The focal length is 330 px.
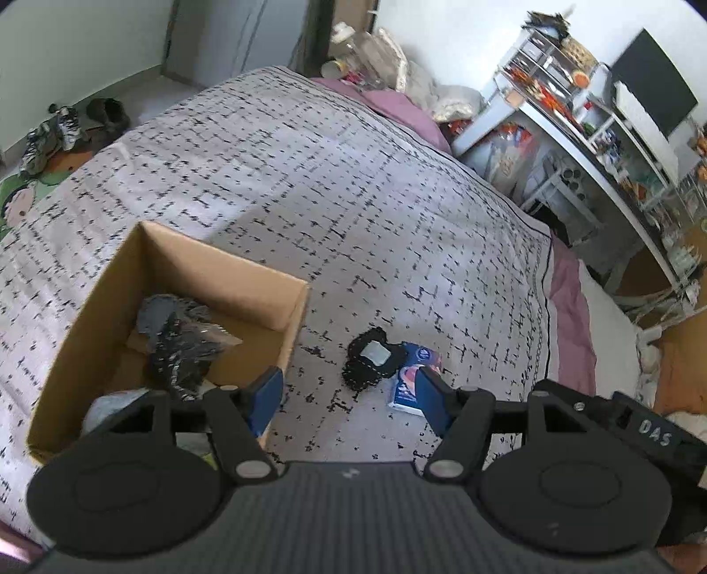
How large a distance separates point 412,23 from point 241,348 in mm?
1138

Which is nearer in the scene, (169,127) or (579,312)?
(169,127)

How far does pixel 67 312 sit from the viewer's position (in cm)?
23.7

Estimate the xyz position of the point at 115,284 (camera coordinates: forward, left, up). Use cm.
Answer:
(20.9, 18.3, 0.8)

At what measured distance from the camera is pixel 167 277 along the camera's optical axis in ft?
0.882

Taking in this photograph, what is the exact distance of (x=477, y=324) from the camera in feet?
1.390

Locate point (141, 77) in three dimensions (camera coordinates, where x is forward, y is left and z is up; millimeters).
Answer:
(1069, 990, 1030)

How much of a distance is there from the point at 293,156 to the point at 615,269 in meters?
1.383

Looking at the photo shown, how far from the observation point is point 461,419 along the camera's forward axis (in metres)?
0.079

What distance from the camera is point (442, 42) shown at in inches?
32.55

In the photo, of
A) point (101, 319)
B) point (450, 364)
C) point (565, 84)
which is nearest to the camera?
point (101, 319)

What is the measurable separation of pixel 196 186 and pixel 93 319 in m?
0.241

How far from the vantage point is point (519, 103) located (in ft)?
1.812

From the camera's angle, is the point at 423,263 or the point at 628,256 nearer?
the point at 423,263

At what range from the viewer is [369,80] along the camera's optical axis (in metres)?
0.772

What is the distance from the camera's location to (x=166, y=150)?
1.224 ft

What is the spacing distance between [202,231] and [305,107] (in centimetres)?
35.1

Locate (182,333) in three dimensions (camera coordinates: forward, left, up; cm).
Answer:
(23.3, 13.1, -3.0)

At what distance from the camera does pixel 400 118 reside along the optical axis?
2.280ft

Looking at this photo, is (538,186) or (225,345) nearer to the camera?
(225,345)

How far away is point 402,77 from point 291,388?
792 mm

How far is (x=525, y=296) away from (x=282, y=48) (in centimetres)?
123.0

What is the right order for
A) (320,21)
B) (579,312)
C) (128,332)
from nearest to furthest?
(128,332), (579,312), (320,21)
